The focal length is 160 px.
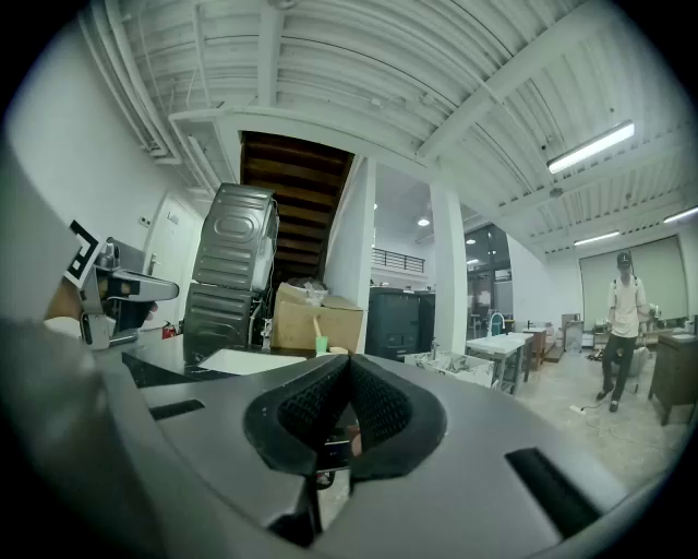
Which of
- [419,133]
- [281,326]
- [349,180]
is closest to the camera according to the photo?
[281,326]

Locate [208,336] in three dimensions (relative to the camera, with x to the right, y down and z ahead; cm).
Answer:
(-102.9, 44.4, 94.1)

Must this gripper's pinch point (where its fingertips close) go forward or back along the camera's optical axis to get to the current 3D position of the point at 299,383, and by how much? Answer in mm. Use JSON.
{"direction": "back", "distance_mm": 37}

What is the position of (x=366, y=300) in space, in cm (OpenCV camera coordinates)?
(13.1, 20.3, 132.0)

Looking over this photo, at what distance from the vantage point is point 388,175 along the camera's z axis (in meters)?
2.38

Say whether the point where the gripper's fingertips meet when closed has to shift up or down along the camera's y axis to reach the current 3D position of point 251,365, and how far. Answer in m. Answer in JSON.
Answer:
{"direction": "down", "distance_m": 0.379}

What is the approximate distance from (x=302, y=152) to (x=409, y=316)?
83.58 inches

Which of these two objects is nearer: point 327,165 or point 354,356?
point 354,356

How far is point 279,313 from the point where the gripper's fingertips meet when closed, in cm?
90.9

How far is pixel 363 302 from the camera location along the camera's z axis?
1308mm

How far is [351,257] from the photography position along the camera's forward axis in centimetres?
161.4

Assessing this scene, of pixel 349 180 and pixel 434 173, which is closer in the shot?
pixel 434 173

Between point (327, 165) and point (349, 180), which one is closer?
point (327, 165)

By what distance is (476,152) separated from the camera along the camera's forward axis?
1388 mm

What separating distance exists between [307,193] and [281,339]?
1860 mm

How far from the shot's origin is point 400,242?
4.27m

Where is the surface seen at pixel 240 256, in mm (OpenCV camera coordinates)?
(-829, -147, 1105)

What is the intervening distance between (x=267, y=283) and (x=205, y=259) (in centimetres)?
57.9

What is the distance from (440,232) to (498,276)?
3.75 m

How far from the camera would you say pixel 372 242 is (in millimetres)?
1417

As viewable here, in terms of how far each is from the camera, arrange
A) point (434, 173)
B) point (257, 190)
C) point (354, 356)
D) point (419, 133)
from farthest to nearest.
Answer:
point (434, 173)
point (419, 133)
point (257, 190)
point (354, 356)

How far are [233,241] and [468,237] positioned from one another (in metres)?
6.01

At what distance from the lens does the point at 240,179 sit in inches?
66.27

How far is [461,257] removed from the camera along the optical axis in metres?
1.47

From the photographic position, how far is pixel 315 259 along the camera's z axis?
288.8cm

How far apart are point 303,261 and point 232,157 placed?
1917 mm

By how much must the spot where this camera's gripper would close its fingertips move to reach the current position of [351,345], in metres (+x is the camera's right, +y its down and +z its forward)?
(0.013, 0.404, 0.925)
